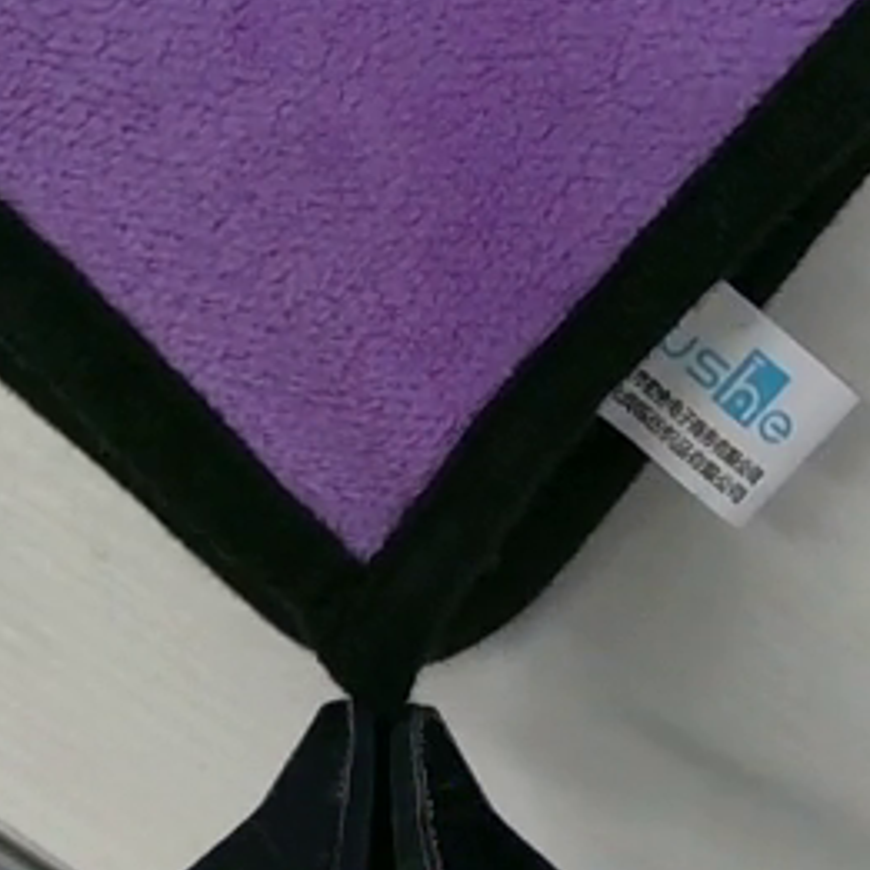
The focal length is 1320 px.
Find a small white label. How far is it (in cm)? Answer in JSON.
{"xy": [728, 401], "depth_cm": 15.3}
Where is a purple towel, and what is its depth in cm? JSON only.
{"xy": [308, 111], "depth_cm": 15.3}
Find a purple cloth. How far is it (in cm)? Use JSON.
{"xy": [345, 51], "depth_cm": 15.0}
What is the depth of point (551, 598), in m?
0.19
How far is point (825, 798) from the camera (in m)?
0.18
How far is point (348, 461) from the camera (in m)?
0.16
